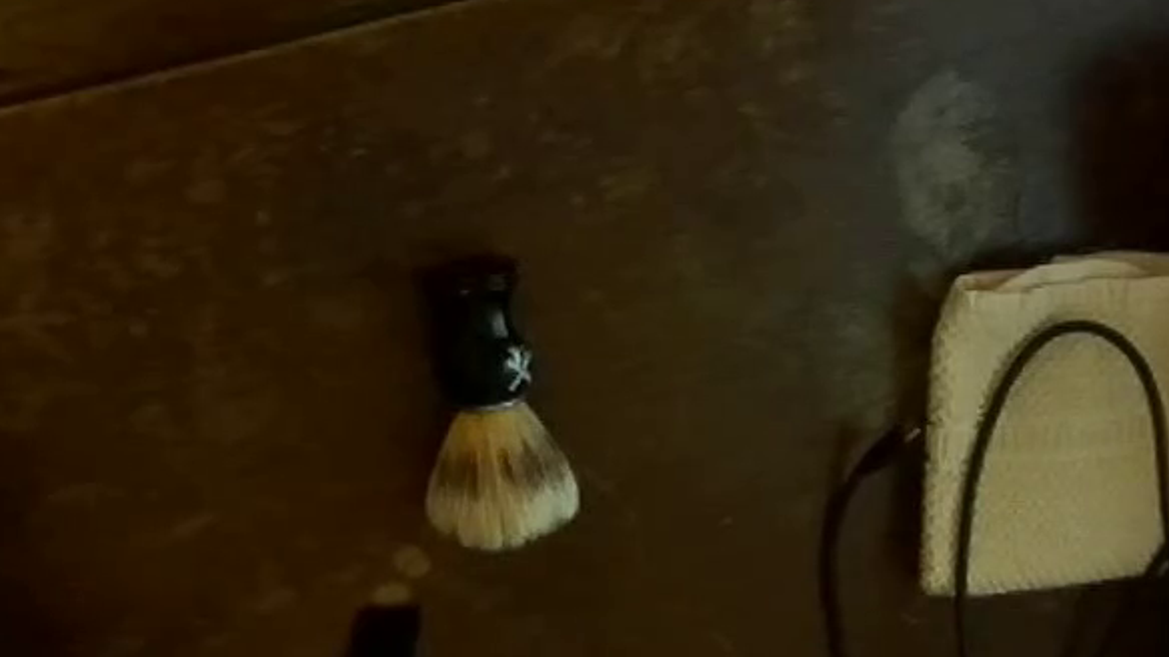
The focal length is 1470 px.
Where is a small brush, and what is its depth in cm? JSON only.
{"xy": [505, 489], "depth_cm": 54.3}
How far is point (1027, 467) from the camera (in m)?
0.597
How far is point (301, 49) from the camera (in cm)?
51.9
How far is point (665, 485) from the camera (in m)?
0.597
